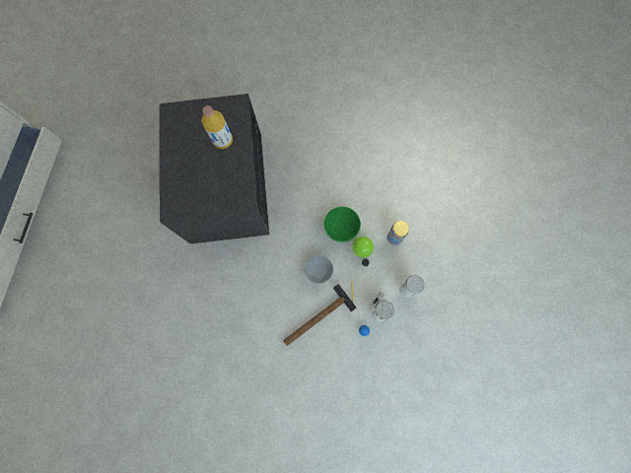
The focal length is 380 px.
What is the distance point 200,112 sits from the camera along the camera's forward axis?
4.358ft

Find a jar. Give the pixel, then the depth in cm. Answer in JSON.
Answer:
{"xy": [397, 233], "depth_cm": 134.3}

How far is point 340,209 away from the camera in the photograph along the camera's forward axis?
146.7 centimetres

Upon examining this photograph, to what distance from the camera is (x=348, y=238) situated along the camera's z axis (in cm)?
145.6

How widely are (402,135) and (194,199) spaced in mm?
895

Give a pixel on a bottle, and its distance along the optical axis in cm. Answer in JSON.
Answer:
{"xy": [216, 127], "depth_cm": 117.0}

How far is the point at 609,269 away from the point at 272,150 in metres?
1.388

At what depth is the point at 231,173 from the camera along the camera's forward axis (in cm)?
126.3

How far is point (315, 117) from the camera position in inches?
64.09

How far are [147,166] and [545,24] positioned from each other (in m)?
1.886

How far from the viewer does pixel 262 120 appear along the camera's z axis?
1.631m

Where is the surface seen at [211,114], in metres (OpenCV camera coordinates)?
(-0.312, -0.366, 1.135)

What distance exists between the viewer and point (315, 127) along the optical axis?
5.299 ft

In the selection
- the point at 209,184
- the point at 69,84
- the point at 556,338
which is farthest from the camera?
the point at 69,84

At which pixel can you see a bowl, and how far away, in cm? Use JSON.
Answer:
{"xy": [318, 269], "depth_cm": 144.8}

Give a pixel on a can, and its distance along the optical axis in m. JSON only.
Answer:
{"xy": [411, 286], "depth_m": 1.304}

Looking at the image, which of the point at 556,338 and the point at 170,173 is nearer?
the point at 170,173

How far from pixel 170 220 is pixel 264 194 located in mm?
420

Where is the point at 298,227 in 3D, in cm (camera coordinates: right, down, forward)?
(-6.8, -3.7, 149.9)

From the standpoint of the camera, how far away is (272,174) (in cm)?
156.2
